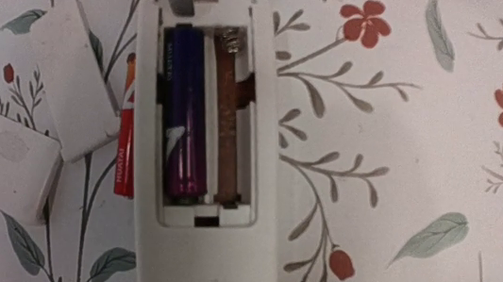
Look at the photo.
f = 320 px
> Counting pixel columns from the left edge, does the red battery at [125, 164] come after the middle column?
No
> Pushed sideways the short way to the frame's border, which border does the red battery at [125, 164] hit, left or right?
Left
